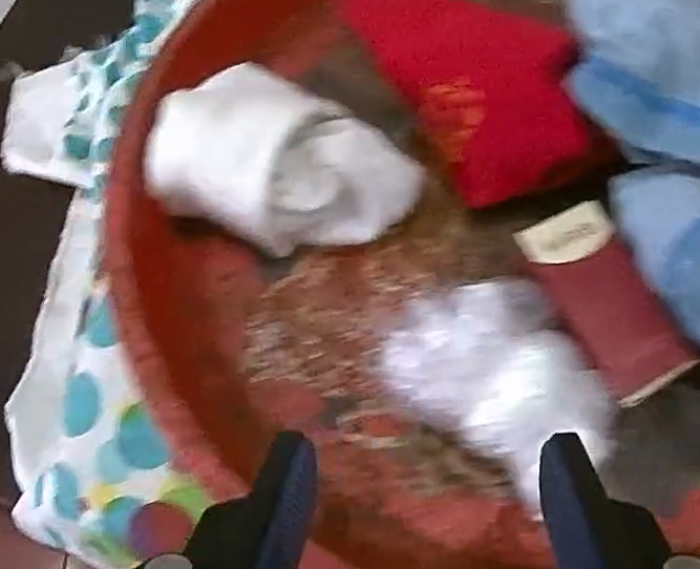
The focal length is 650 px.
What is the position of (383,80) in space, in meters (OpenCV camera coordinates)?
(0.013, -0.083, 0.253)

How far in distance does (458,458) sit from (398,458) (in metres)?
0.018

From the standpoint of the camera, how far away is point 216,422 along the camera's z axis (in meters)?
0.187

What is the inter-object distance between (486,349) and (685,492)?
0.083 m

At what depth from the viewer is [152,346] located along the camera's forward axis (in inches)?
6.91

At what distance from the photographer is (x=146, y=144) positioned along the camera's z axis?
8.33 inches

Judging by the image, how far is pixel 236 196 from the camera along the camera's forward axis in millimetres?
194

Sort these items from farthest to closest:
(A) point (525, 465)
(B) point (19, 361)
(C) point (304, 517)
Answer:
1. (B) point (19, 361)
2. (A) point (525, 465)
3. (C) point (304, 517)

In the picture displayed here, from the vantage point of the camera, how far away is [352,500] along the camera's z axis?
7.31 inches

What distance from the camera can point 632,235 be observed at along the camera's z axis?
0.584 feet

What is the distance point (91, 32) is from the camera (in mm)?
507

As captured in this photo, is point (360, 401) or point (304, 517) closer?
point (304, 517)

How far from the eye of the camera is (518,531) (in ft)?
0.576

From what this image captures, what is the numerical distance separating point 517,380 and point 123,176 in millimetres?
139

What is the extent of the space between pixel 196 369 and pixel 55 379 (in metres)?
0.217

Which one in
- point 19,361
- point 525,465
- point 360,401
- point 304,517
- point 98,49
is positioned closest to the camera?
point 304,517

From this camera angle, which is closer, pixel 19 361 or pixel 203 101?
pixel 203 101

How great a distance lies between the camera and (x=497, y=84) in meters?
0.187

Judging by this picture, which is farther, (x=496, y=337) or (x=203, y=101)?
(x=203, y=101)

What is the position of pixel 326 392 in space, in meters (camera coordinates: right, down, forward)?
(-0.008, 0.034, 0.202)

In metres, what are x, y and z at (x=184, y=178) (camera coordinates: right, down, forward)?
(-0.053, -0.033, 0.200)

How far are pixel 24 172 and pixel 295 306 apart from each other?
13.23 inches

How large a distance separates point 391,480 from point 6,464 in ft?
0.946
